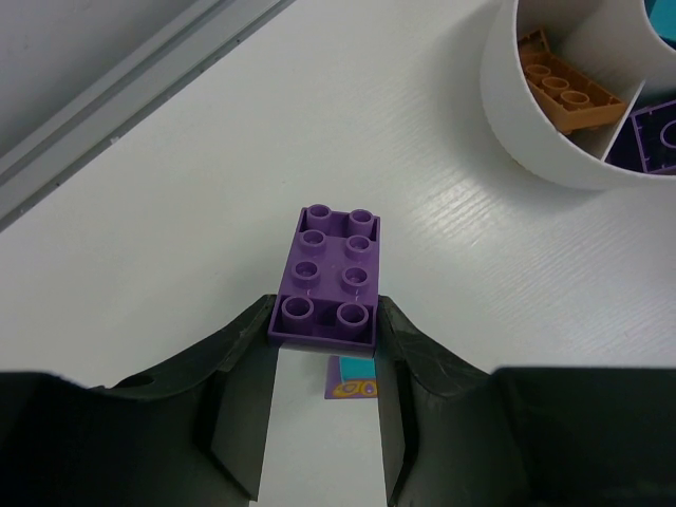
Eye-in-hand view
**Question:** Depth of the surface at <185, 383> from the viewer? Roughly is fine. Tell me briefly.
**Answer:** The distance from the camera to the surface at <185, 383> is 7 cm.

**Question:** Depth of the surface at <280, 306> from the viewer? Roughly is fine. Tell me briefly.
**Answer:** The distance from the camera to the surface at <280, 306> is 13 cm.

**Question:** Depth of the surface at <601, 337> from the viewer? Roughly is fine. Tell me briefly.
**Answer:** The distance from the camera to the surface at <601, 337> is 28 cm.

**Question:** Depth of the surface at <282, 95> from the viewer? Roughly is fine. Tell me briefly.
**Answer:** The distance from the camera to the surface at <282, 95> is 30 cm.

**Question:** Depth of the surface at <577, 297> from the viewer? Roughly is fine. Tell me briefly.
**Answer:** The distance from the camera to the surface at <577, 297> is 29 cm.

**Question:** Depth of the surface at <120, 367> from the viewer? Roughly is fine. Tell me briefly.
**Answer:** The distance from the camera to the surface at <120, 367> is 32 cm.

